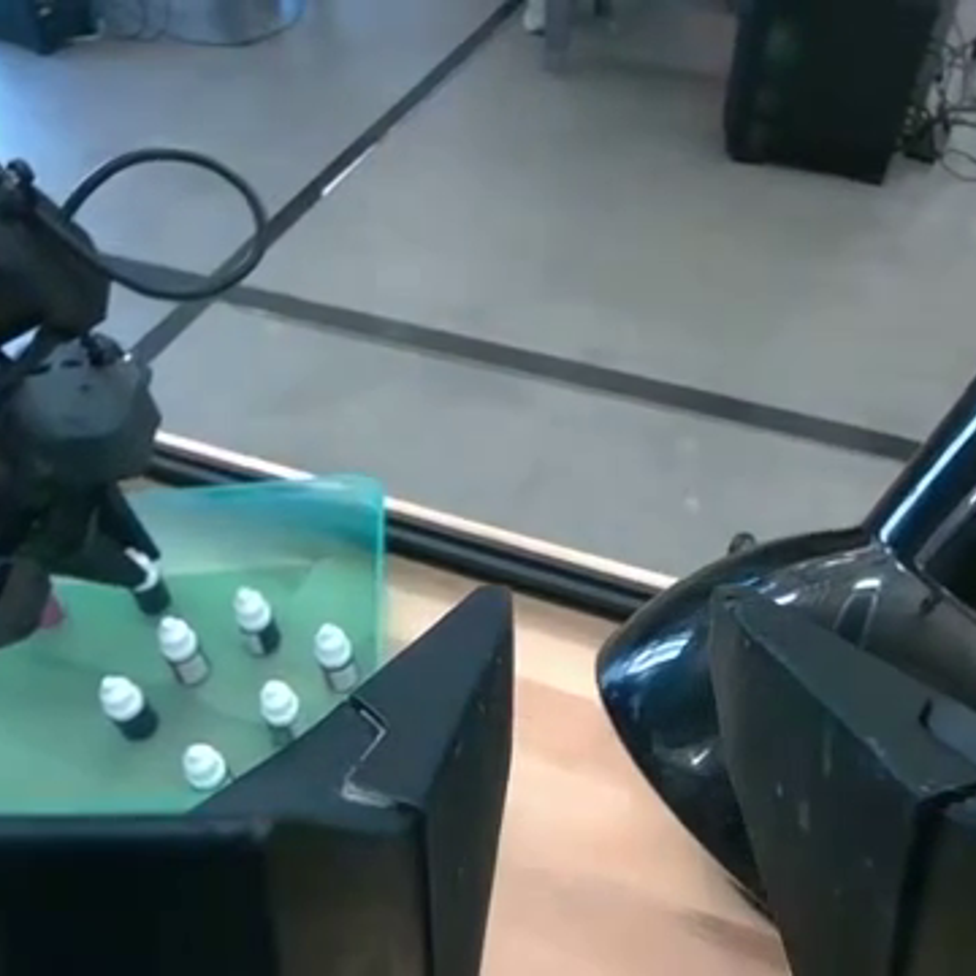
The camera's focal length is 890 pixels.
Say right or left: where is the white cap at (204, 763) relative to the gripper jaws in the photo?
Left.

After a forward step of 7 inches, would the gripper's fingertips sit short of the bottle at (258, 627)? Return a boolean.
True

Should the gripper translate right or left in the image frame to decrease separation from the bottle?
Left.

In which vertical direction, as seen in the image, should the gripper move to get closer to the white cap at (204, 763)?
Down.

